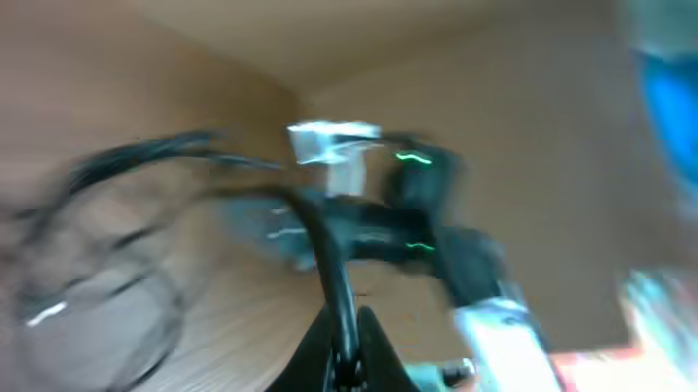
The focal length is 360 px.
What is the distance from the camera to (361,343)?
0.233 feet

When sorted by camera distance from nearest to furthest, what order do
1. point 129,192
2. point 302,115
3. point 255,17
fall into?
1. point 129,192
2. point 255,17
3. point 302,115

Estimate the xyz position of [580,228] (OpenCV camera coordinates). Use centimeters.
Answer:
(52.2, 7.0, 79.3)

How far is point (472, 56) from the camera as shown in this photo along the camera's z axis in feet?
2.830

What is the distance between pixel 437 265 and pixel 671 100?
75.8 cm

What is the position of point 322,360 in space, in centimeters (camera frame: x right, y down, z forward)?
(-0.5, 3.0, 6.4)

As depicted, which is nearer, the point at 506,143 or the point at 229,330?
the point at 229,330

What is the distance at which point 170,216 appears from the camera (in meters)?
0.533

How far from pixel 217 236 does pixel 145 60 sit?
1.007ft

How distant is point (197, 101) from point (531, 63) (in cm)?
73.5

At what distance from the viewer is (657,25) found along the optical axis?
0.728m

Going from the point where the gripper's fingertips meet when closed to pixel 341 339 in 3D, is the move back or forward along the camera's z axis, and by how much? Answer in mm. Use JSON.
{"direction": "back", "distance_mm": 20}

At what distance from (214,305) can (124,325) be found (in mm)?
150

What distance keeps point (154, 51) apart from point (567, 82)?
839mm

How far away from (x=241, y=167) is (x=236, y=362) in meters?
0.363

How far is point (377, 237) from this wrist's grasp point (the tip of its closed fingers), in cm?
23.8

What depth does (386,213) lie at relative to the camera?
337mm

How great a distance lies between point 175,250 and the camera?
0.527 metres

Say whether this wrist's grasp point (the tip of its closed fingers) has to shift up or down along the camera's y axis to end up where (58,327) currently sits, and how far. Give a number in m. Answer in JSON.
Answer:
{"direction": "down", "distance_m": 0.104}

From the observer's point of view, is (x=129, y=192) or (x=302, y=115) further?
(x=302, y=115)

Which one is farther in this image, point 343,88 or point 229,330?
point 343,88

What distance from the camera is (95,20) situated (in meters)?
0.493

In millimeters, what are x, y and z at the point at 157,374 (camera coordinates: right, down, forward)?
(-250, 230, 456)

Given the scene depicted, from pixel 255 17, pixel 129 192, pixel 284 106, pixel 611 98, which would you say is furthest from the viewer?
pixel 284 106

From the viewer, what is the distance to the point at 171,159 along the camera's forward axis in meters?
0.561

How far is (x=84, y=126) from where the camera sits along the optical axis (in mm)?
444

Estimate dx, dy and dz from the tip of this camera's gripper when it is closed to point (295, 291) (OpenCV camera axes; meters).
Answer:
(-0.121, 0.176, 0.695)
